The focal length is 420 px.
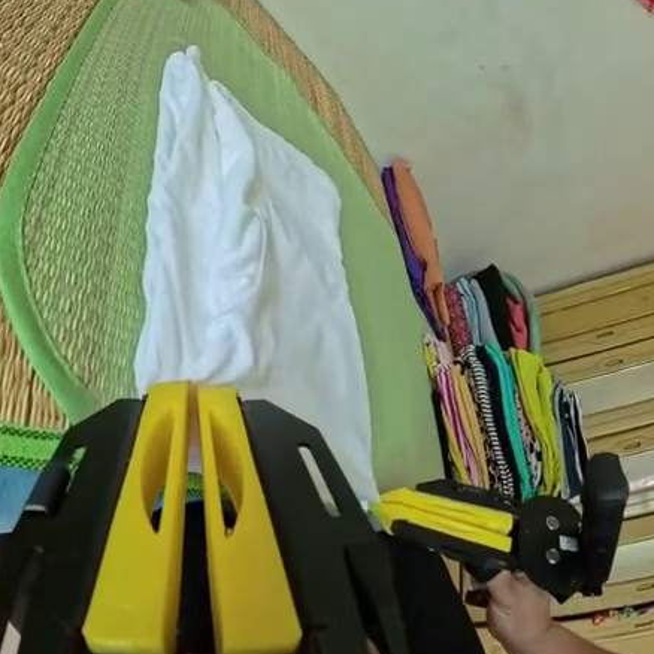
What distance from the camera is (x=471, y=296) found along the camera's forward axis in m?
2.114

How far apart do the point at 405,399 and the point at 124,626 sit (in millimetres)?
869

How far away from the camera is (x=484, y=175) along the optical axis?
175.0 cm

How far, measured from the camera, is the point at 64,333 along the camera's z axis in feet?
0.642

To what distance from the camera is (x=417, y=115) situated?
1475 millimetres

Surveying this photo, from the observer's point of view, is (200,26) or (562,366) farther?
(562,366)

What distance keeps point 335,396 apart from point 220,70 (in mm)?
514

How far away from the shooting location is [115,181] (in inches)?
11.27

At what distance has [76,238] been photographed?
230mm

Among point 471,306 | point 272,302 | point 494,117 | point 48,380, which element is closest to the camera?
point 48,380

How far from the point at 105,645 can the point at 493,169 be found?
6.462ft

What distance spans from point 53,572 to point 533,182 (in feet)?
6.948

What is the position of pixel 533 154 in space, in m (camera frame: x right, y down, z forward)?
(0.893, -0.719, 1.647)

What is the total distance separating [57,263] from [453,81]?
5.005 feet

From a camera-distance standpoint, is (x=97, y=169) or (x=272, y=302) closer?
(x=97, y=169)

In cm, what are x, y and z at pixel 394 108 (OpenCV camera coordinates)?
(28.0, -77.2, 143.9)

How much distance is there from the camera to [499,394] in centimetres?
116.5

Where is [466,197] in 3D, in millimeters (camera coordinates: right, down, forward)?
(641, -574, 1859)

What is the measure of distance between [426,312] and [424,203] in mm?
467

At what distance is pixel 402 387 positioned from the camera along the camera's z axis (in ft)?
2.939

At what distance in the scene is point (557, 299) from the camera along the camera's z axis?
247.1 cm

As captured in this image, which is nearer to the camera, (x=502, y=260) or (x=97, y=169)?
(x=97, y=169)

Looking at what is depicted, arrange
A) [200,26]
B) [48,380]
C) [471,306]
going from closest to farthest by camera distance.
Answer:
1. [48,380]
2. [200,26]
3. [471,306]
